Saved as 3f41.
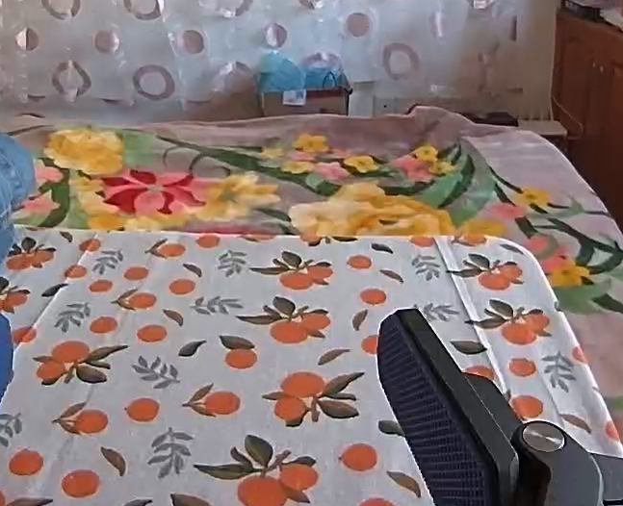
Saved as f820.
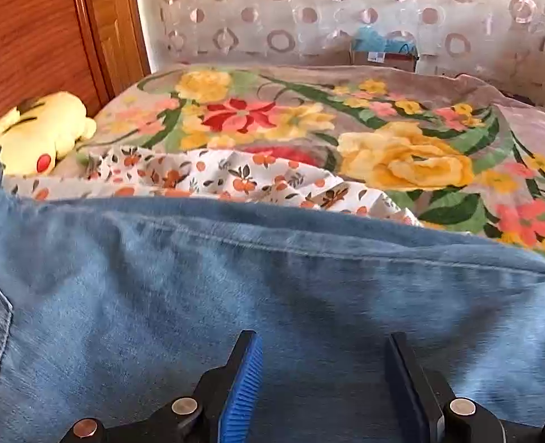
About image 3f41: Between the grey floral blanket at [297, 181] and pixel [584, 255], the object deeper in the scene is the grey floral blanket at [297, 181].
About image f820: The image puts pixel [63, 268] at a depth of 15.6 cm.
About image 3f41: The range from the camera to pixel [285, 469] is 33.5 cm.
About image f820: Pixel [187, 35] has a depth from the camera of 180.7 cm.
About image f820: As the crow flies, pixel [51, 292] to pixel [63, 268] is 1.5 cm.
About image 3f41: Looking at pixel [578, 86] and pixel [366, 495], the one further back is pixel [578, 86].
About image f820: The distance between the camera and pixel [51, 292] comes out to 14.5 cm.
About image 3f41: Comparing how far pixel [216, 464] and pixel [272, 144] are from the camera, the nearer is pixel [216, 464].
